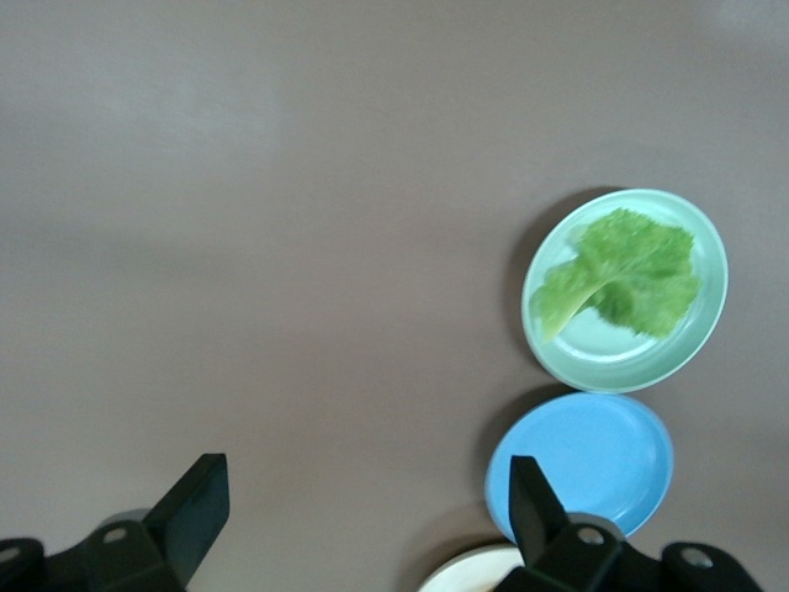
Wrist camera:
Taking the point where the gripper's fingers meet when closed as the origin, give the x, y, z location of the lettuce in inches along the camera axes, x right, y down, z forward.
[9.1, -3.6, 11.3]
